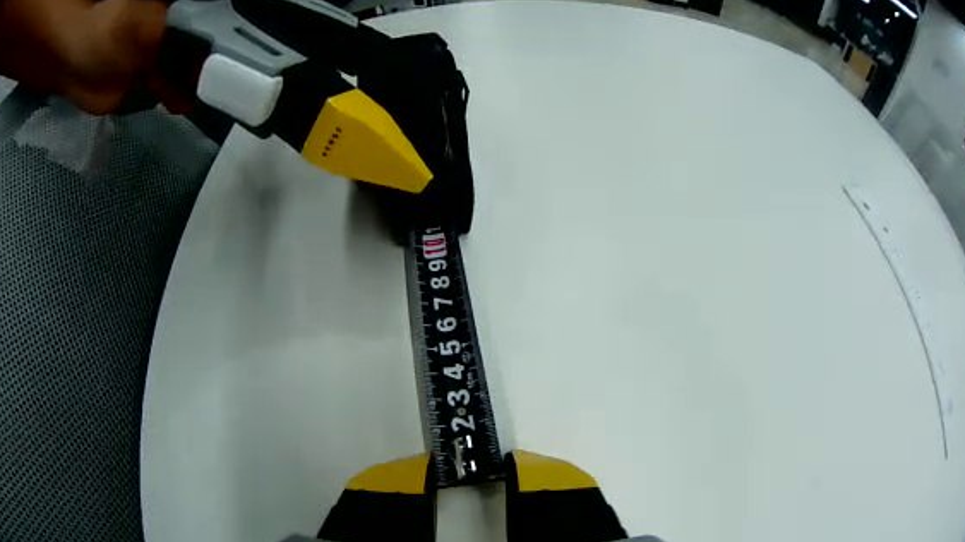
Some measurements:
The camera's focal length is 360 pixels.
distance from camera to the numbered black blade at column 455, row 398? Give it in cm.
approx. 12.1 cm
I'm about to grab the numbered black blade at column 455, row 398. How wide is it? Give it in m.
approx. 0.024 m
